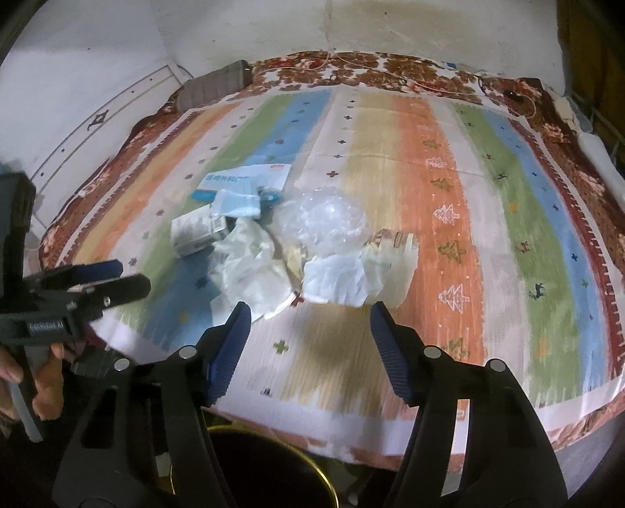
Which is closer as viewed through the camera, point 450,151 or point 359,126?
point 450,151

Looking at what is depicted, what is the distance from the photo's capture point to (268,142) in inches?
20.35

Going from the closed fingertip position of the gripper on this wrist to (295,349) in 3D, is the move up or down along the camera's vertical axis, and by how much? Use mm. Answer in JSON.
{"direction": "down", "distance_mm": 72}

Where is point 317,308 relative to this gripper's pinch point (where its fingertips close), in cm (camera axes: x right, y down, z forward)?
(0.8, 3.2, 13.7)

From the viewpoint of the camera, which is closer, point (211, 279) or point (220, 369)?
point (220, 369)

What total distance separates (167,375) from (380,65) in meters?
1.075

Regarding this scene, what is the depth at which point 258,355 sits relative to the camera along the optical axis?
0.788 feet

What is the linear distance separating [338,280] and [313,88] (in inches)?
29.85

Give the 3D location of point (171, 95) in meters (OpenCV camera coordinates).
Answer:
(-0.800, -0.877, 1.009)

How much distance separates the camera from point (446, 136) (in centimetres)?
44.6

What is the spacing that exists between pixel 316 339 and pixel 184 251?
240mm

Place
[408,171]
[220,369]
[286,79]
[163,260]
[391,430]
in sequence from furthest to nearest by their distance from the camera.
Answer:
1. [286,79]
2. [408,171]
3. [163,260]
4. [391,430]
5. [220,369]

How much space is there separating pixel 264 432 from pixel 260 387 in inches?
2.57

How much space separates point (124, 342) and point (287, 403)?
275 millimetres

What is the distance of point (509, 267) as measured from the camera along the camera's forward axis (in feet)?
0.821

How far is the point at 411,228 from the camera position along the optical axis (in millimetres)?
317

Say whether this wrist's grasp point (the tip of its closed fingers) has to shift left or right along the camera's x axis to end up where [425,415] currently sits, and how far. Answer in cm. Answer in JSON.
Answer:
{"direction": "right", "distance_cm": 2.9}

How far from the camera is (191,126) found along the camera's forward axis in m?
0.718

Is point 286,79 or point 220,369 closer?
point 220,369

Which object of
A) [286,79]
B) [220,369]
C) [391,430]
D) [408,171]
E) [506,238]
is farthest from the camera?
[286,79]

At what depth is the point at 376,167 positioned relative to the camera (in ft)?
1.316

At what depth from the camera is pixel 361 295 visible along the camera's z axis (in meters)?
0.215

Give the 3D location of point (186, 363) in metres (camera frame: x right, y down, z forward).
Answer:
(-0.043, 0.040, 0.068)

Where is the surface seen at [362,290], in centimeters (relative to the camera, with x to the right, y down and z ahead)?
(4.9, 4.0, 21.7)

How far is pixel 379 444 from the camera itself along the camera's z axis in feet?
0.557

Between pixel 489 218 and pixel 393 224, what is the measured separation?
17.1cm

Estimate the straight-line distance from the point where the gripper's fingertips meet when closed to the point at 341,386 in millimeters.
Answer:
134
